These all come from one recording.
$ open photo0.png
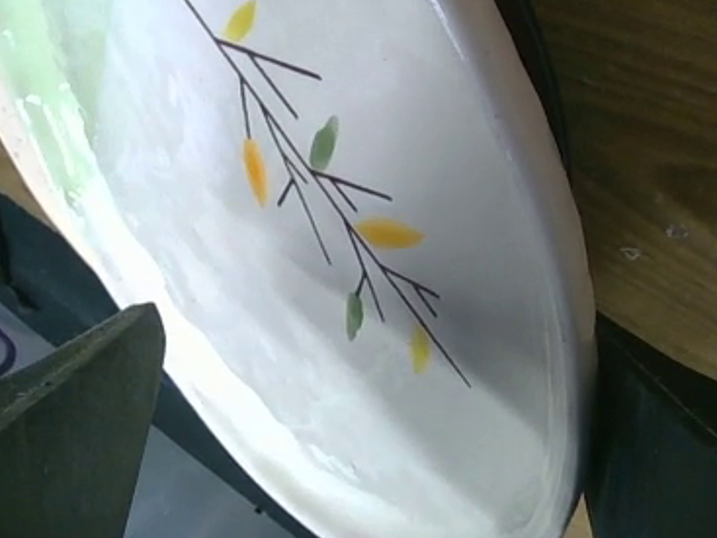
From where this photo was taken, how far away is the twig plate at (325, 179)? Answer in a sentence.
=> The scene depth at the twig plate at (325, 179) is 0.142 m.
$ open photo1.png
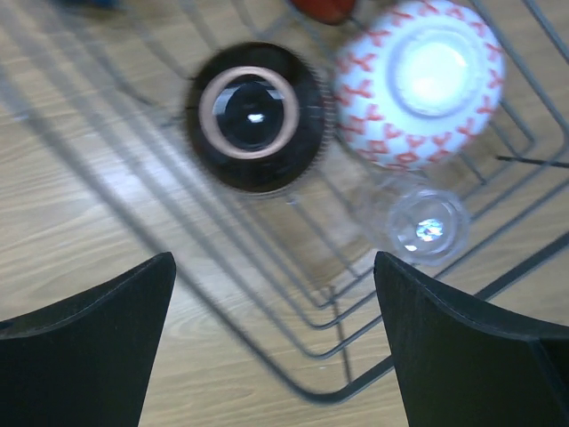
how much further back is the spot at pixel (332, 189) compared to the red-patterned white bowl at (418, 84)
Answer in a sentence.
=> Seen from the camera, the spot at pixel (332, 189) lies further off than the red-patterned white bowl at (418, 84) by about 0.093 m.
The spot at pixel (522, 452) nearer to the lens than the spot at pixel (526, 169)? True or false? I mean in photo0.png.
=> false
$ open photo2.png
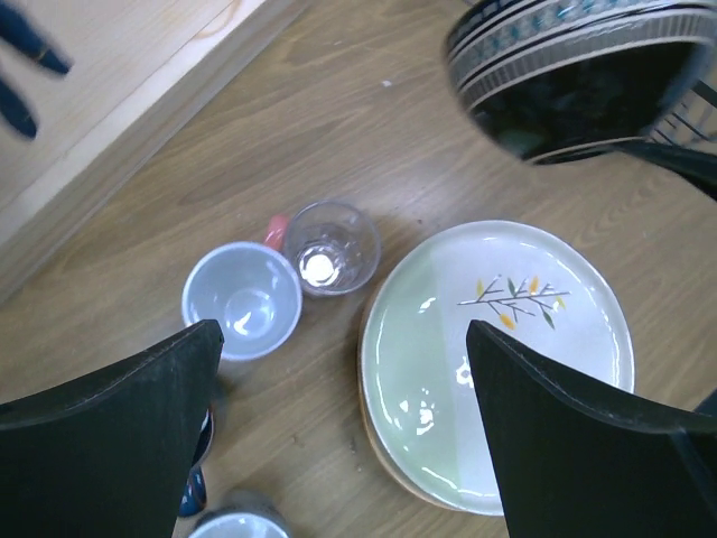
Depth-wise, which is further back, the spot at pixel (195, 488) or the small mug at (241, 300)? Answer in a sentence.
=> Of the spot at pixel (195, 488) and the small mug at (241, 300), the one sitting further away is the small mug at (241, 300).
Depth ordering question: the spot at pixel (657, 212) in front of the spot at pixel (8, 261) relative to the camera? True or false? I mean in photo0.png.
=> true
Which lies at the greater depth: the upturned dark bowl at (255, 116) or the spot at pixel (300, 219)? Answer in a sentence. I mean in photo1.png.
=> Looking at the upturned dark bowl at (255, 116) and the spot at pixel (300, 219), the one further back is the spot at pixel (300, 219).
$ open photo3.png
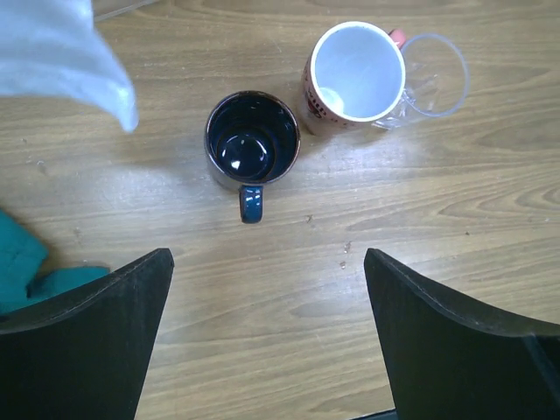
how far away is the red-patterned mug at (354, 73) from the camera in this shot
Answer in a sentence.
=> The distance between the lens and the red-patterned mug at (354, 73) is 0.272 m.
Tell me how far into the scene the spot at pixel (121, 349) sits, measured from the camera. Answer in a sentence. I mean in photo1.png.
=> The range from the camera to the spot at pixel (121, 349) is 0.102 m.
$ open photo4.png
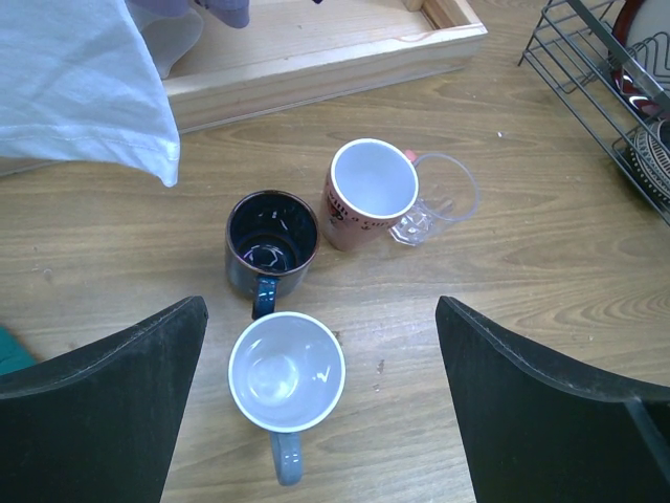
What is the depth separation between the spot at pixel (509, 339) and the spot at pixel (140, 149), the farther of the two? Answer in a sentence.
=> The additional distance from the camera to the spot at pixel (140, 149), beyond the spot at pixel (509, 339), is 0.081 m.
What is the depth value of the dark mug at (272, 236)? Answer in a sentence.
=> The distance between the lens and the dark mug at (272, 236) is 0.337 m.
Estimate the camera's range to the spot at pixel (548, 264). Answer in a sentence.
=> Seen from the camera, the spot at pixel (548, 264) lies at a depth of 0.427 m.
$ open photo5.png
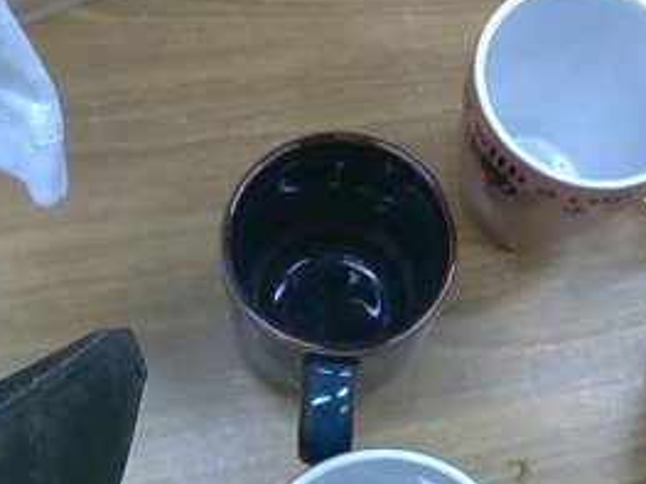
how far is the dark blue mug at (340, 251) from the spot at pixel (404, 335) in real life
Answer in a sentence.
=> The distance separating the spot at pixel (404, 335) and the dark blue mug at (340, 251) is roughly 0.078 m.
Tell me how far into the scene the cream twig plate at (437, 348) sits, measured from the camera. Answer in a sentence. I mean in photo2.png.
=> Relative to the camera, the cream twig plate at (437, 348) sits at a depth of 0.319 m.
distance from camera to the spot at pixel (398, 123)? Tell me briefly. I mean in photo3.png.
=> The spot at pixel (398, 123) sits 0.323 m from the camera.
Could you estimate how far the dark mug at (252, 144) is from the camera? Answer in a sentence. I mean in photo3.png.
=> From where the picture was taken, the dark mug at (252, 144) is about 0.293 m away.
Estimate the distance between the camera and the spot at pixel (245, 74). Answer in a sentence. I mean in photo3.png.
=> Seen from the camera, the spot at pixel (245, 74) lies at a depth of 0.303 m.
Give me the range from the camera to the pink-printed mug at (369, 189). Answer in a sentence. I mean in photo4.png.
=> The pink-printed mug at (369, 189) has a depth from the camera of 0.353 m.
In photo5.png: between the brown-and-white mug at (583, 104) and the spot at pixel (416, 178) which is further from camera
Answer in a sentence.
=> When the brown-and-white mug at (583, 104) and the spot at pixel (416, 178) are compared by camera distance, the farther is the brown-and-white mug at (583, 104).
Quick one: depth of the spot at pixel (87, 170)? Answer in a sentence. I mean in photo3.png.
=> The spot at pixel (87, 170) appears at a camera distance of 0.279 m.
